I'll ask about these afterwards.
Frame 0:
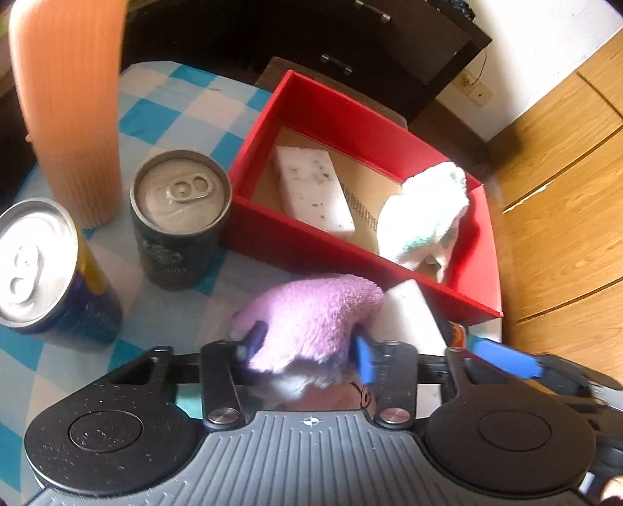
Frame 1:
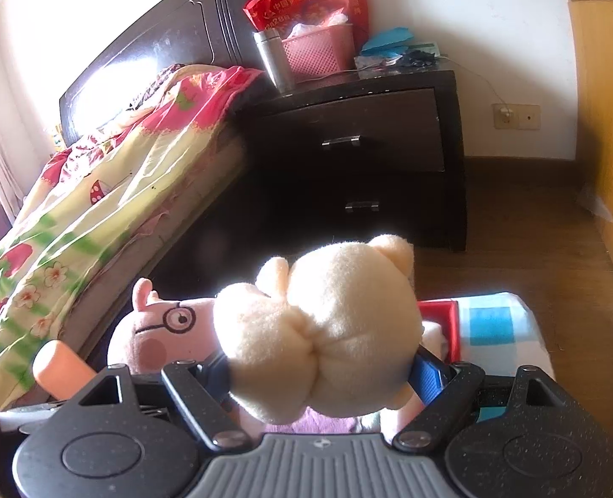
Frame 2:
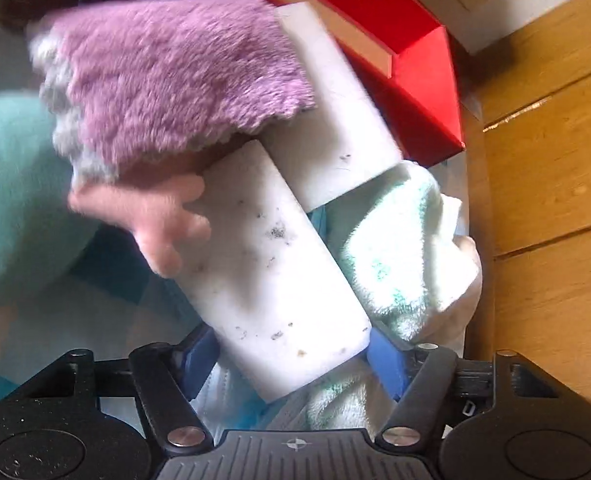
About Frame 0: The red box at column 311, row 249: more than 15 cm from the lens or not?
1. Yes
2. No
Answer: 1
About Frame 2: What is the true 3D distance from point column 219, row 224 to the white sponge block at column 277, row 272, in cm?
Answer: 2.7 cm
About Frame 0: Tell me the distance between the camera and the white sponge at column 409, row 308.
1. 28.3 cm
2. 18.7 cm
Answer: 2
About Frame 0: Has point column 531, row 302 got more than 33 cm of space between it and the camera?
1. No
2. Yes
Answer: 2
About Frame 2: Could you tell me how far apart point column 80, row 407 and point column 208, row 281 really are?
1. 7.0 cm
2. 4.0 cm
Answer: 1
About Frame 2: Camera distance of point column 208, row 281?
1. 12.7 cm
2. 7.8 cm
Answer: 1
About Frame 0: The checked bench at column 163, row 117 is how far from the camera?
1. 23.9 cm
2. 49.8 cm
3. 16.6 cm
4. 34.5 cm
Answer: 1
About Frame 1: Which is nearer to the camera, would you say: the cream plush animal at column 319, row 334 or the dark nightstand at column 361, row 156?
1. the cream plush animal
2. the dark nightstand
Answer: 1
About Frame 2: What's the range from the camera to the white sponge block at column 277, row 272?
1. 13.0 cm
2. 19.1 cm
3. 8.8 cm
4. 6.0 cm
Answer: 1
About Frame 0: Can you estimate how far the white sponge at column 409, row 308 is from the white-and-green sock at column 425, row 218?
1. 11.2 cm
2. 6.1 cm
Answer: 1
